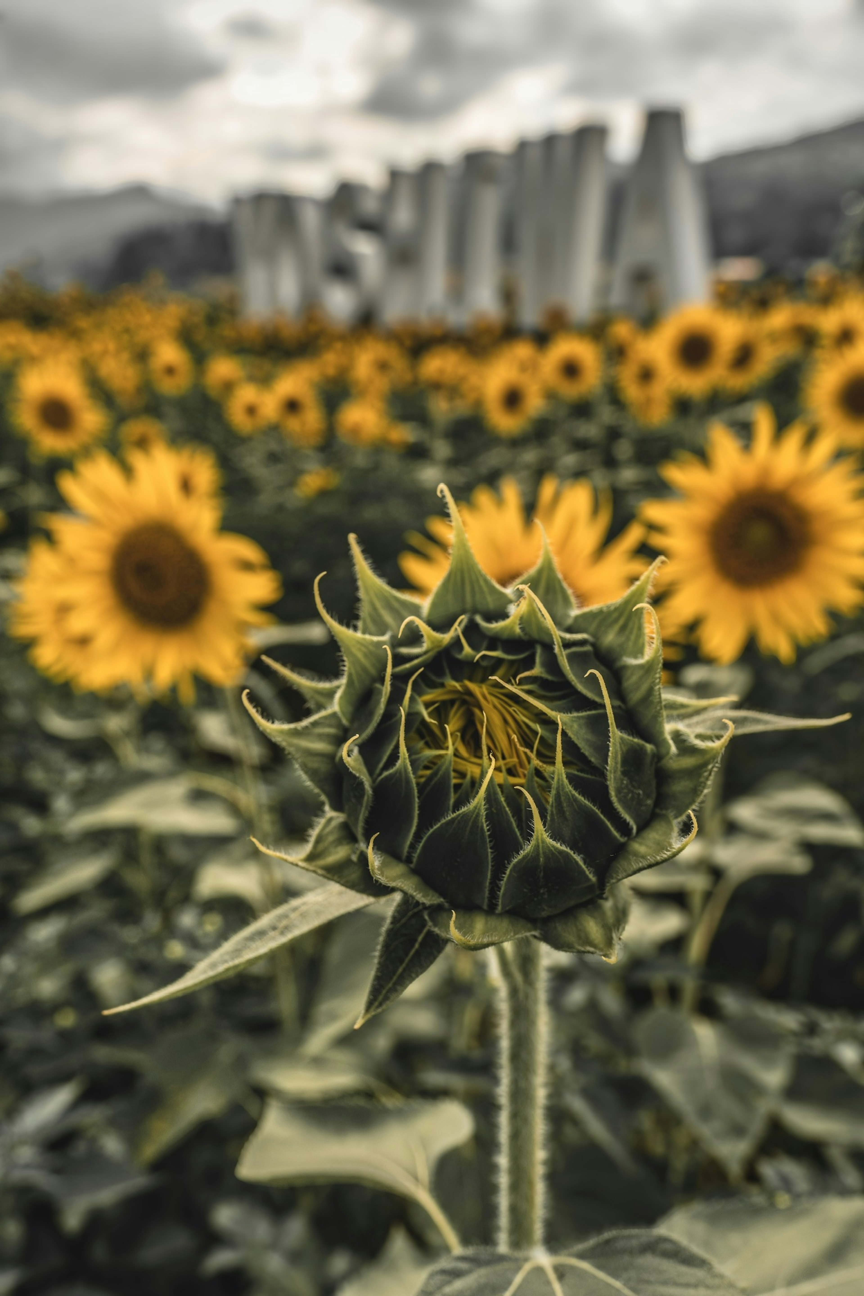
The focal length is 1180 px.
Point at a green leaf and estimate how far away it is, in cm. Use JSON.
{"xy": [261, 940], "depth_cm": 24.2}
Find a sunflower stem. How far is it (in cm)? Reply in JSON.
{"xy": [522, 1093], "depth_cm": 30.2}
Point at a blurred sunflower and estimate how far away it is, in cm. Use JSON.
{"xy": [141, 583], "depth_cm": 68.3}
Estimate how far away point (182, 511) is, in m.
0.680
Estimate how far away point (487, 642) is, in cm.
27.1
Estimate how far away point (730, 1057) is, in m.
0.551
